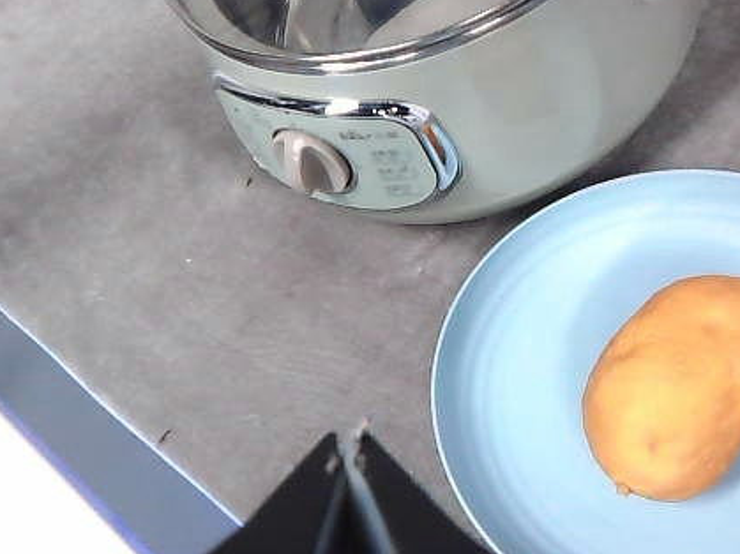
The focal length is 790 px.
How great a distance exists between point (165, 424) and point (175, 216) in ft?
0.45

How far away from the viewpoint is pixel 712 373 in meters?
0.29

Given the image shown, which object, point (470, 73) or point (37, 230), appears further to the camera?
point (37, 230)

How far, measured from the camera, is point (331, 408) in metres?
0.40

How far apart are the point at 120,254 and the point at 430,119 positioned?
0.25 metres

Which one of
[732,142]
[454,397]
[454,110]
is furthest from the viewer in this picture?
[732,142]

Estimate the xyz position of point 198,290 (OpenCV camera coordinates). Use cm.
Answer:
(-10.0, 0.8, 46.0)

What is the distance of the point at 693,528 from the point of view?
317 mm

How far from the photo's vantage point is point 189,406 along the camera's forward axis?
1.393ft

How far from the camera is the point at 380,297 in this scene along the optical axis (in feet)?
1.37

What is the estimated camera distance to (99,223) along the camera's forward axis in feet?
1.68

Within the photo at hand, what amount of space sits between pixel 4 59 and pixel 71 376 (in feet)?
1.01

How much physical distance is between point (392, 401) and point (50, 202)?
293 millimetres

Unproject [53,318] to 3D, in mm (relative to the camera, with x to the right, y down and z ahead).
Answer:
(-194, 26, 485)

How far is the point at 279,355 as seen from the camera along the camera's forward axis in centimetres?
42.2

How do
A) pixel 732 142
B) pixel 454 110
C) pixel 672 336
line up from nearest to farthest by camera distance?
pixel 672 336, pixel 454 110, pixel 732 142

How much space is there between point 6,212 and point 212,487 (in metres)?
0.27

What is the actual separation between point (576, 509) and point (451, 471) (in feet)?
0.18

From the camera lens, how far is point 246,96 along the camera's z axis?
35.3 centimetres

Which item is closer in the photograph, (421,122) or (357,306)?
(421,122)

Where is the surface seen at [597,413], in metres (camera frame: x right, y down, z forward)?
(0.087, 0.052, 0.306)

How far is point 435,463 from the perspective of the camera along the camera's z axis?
1.206 feet

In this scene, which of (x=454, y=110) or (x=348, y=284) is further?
(x=348, y=284)
